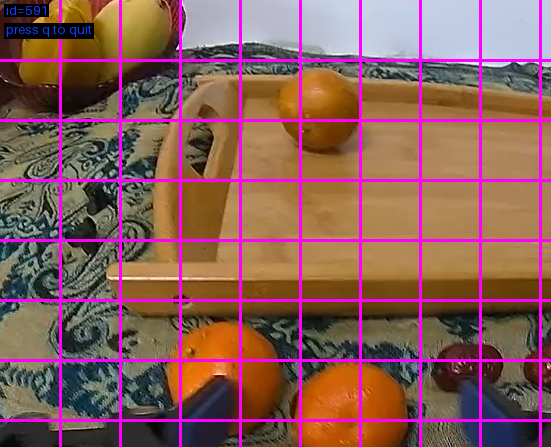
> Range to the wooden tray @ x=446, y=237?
0.263 m
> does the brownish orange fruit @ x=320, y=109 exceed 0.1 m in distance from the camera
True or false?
true
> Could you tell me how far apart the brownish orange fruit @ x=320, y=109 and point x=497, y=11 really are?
0.498 m
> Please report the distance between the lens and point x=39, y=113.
0.469 m
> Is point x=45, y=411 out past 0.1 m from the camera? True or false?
true
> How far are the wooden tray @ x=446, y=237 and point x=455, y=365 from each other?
0.090 m
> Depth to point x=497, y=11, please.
0.654 m
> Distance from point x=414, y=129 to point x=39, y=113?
0.349 m
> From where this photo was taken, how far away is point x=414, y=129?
0.373 m
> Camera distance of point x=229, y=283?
0.212 m
